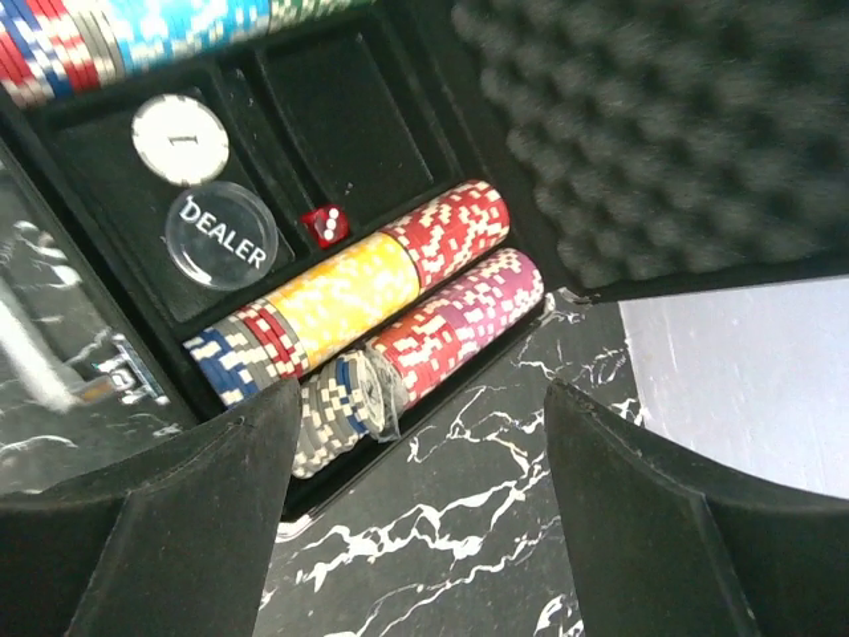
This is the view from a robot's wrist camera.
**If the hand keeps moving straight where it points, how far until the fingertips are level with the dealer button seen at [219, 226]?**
0.108 m

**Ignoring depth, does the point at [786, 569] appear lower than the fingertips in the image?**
yep

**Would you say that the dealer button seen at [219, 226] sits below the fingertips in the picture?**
nope

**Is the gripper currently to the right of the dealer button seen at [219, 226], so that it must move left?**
yep

